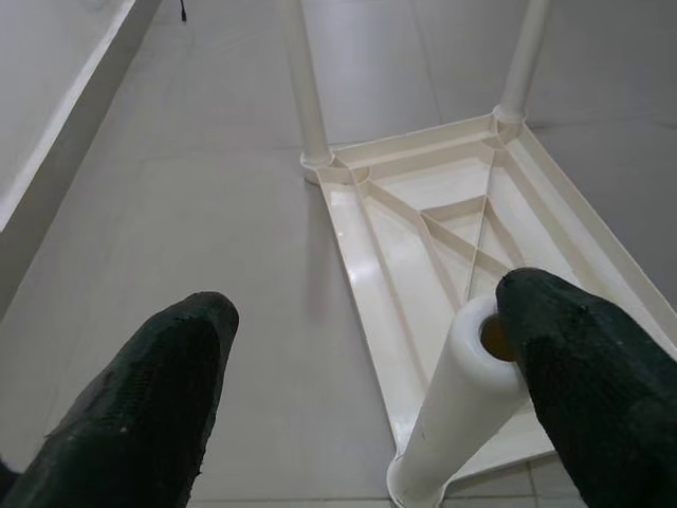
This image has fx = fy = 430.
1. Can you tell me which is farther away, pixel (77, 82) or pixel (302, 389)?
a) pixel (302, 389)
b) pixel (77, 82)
b
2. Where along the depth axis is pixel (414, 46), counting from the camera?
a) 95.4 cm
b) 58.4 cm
a
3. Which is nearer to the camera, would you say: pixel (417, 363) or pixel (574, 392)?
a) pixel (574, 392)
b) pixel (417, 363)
a
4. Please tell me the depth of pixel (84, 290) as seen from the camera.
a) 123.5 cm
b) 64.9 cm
b
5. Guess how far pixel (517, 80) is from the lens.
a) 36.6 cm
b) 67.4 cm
b
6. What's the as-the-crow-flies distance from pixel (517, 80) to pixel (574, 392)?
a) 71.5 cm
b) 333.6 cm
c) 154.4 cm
a
